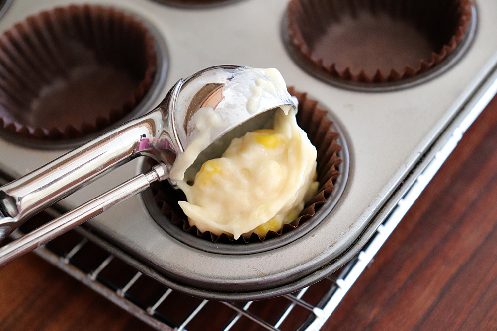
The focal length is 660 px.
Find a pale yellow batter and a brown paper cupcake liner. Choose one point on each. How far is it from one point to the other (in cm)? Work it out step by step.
Pale yellow batter: at (254, 182), depth ≈ 21.3 cm
Brown paper cupcake liner: at (324, 172), depth ≈ 23.4 cm
Difference across the image ≈ 2.5 cm
Depth difference = 23.4 − 21.3 = 2.1 cm
Distance = √(difference across the image² + depth difference²) = √(2.5² + 2.1²) = 3.3 cm
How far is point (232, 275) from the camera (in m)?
0.21
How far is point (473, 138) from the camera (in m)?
0.26
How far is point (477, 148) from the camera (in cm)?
25.9
